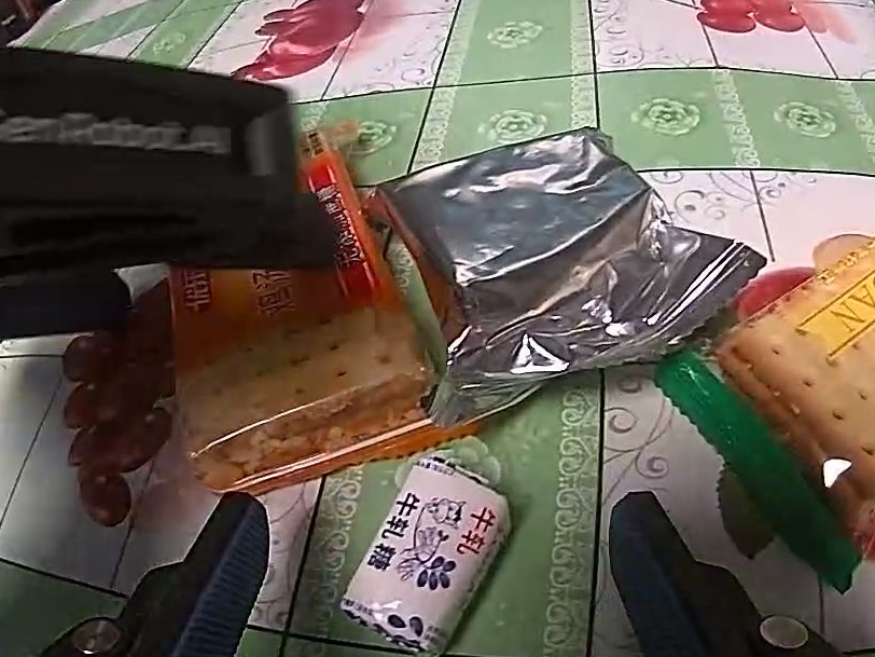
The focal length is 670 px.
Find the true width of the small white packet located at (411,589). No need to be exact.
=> 2 cm
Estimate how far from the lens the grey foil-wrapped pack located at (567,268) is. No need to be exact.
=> 13 cm
